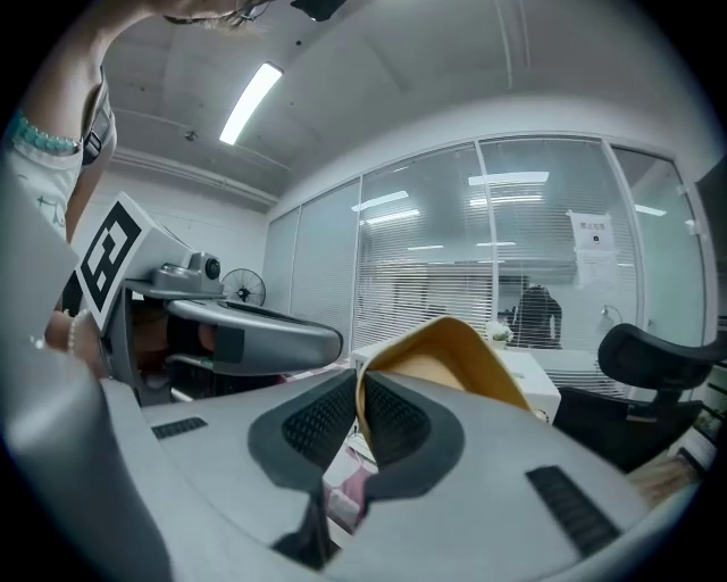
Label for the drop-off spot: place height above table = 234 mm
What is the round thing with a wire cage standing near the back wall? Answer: An electric fan
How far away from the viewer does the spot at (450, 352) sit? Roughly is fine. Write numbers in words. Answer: Fourteen centimetres.
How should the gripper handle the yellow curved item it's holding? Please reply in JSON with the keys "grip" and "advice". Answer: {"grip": "gentle but steady", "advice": "Hold it by its thin edge, avoid squeezing hard enough to bend it, and move slowly so it doesn't slip."}
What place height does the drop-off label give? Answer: The label gives a place height of 234 mm above the table.
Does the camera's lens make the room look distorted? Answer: Yes, the wide fisheye view bends straight lines and leaves the corners dark.
